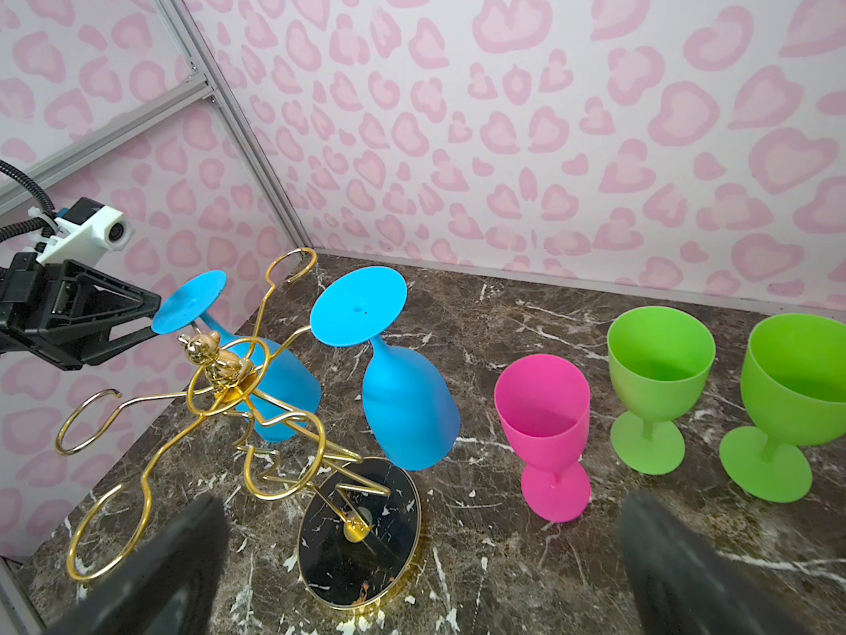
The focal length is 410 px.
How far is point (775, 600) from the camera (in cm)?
35.0
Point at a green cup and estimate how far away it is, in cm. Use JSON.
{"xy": [660, 344], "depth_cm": 40.3}
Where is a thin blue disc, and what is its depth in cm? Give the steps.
Pixel: (357, 311)
Edges: (313, 334), (403, 279)
Size in the image = sqrt((403 - 313)^2 + (334 - 279)^2) = 105 px
Actual size: about 7.6 cm
Distance = focal length * actual size / size in the image = 410 * 7.6 / 105 = 29.7 cm
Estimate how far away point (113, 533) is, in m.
0.595
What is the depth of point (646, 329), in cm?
40.1
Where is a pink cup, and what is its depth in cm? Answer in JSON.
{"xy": [542, 387], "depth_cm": 40.1}
